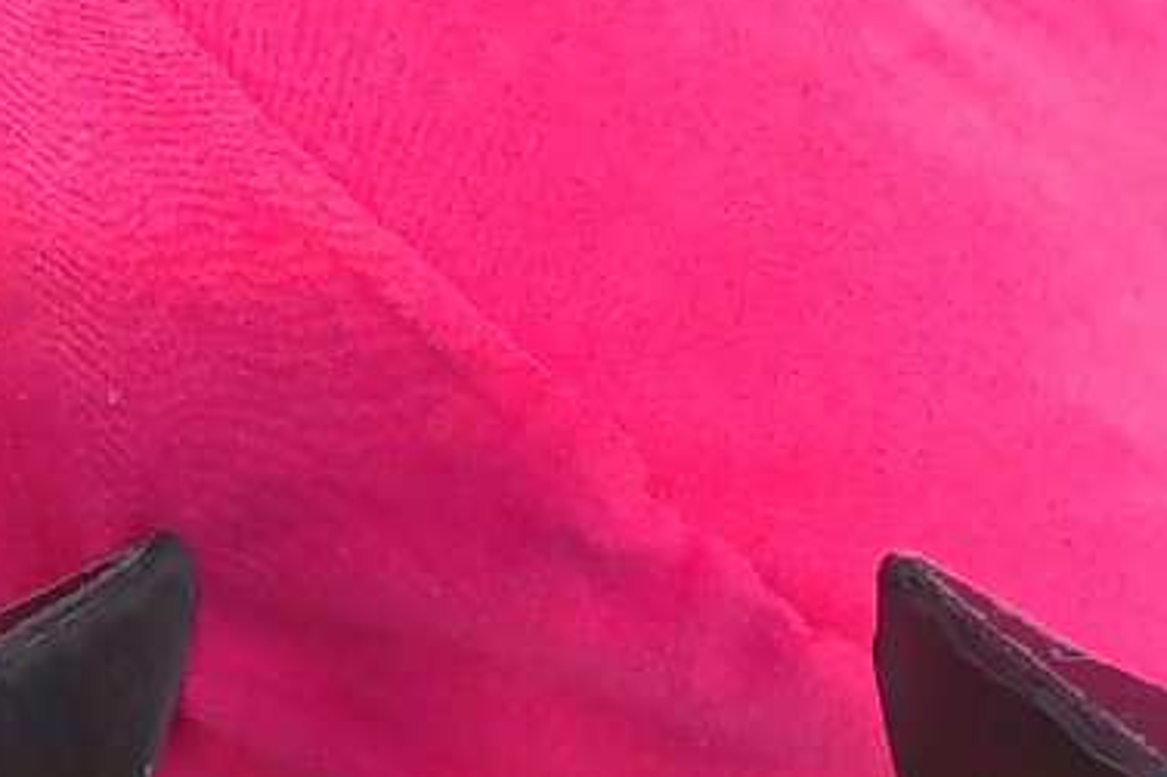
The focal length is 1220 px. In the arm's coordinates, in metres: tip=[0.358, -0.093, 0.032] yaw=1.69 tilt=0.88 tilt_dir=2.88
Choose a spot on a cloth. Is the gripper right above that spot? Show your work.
Cloth: at (564, 168)
Going straight down, the gripper lands at: (491, 559)
Offset right in the image ≈ 0.014 m
Offset up in the image ≈ 0.053 m
Image right, in the arm's axes = (cos(yaw), sin(yaw)) = (cos(1.69), sin(1.69)) = (-0.119, 0.993)
Image up, in the arm's axes = (-sin(yaw), cos(yaw)) = (-0.993, -0.119)
Move = offset right * image right + offset up * image up = 0.014 * (-0.119, 0.993) + 0.053 * (-0.993, -0.119) = (-0.054, 0.008) m
Goal = tip + move = (0.358, -0.093) + (-0.054, 0.008) = (0.304, -0.085) m
Length of the move = sqrt((-0.054)^2 + 0.008^2) = 0.055 m
Lined up (within 0.02 m)? 0.055 >= 0.02, so no
